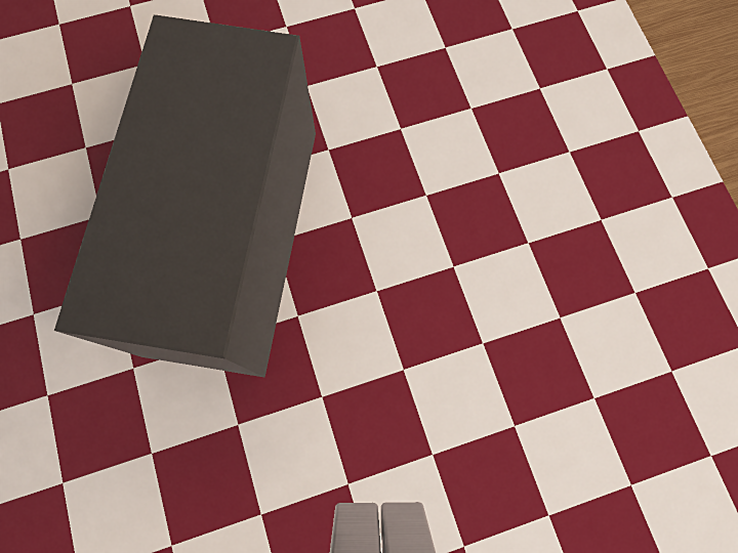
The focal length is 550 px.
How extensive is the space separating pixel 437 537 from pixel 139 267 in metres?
0.157

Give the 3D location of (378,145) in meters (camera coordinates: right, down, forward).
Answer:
(0.005, -0.065, 0.271)

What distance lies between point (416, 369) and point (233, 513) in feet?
0.320

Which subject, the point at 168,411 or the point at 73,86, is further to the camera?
the point at 73,86

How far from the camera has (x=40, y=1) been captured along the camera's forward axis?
0.954ft

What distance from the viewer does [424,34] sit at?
0.944 feet

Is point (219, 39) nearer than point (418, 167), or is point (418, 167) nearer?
point (219, 39)

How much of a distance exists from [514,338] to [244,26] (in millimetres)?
211

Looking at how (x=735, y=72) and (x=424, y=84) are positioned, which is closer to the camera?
(x=424, y=84)

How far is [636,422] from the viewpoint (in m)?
0.237

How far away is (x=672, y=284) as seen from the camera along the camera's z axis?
0.832 ft

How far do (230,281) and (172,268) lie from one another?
0.019m

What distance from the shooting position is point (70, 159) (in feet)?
0.876

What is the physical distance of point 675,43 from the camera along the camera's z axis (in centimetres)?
131.6

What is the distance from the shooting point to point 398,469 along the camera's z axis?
0.231 metres

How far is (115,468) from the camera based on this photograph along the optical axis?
0.755ft

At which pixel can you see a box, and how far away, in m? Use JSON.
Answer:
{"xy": [198, 200], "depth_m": 0.184}

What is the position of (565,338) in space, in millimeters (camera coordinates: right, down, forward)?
(88, 28, 246)
